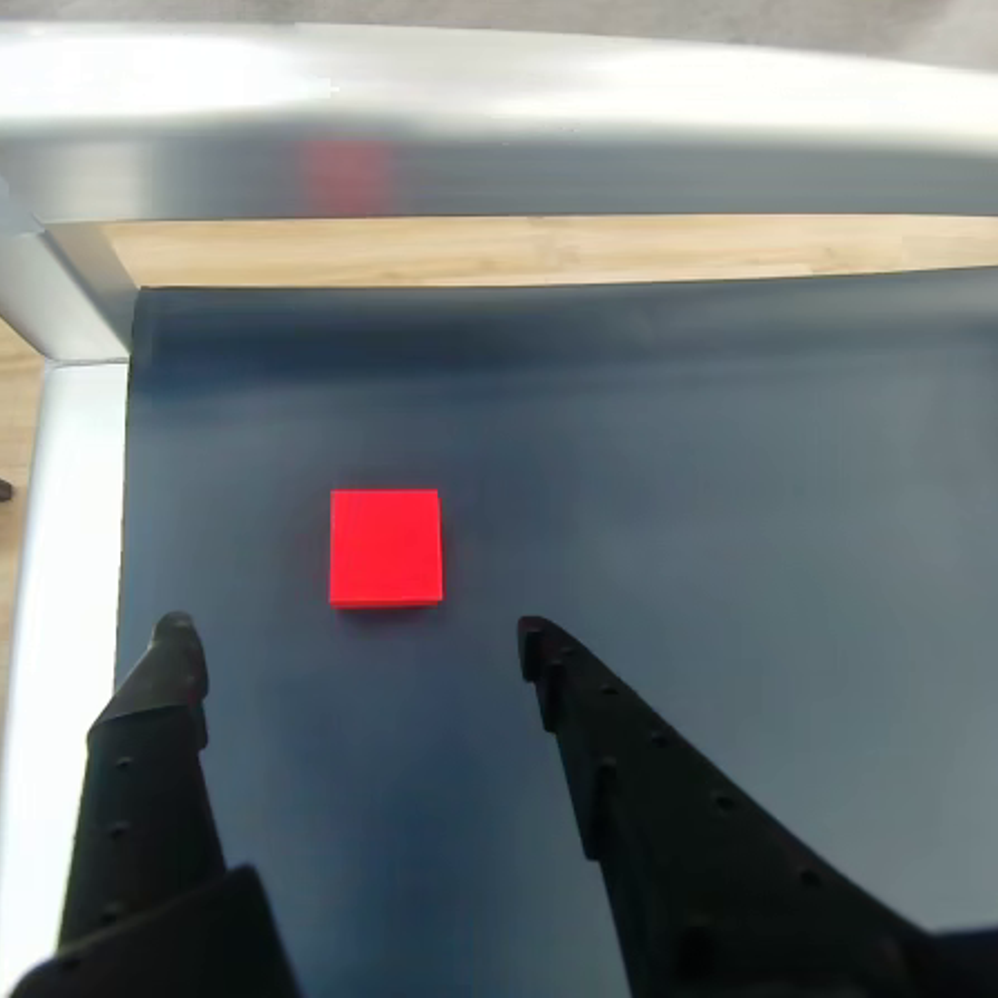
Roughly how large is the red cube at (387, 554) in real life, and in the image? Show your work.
Actual span ~ 3.1 cm
Edges: (387, 492), (387, 606)
Span in the image = 606 - 492 = 114 px
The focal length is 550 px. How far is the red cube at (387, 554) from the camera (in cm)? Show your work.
Distance from the camera = focal length * actual span / span in the image = 550 * 3.1 / 114 = 15.0 cm
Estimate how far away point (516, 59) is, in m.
0.117
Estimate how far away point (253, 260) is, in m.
1.073
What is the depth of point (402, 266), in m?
1.108
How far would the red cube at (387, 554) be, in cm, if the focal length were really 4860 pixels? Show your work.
Distance from the camera = focal length * actual span / span in the image = 4860 * 3.1 / 114 = 132.2 cm
